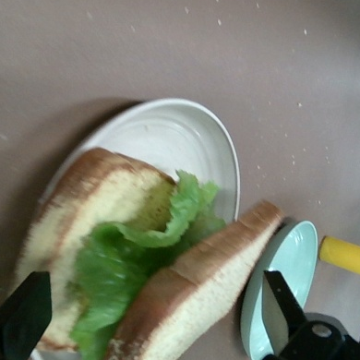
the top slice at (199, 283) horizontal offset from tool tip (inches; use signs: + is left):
-0.8
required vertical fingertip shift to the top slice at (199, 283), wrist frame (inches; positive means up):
-0.4
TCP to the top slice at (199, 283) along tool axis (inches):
0.6
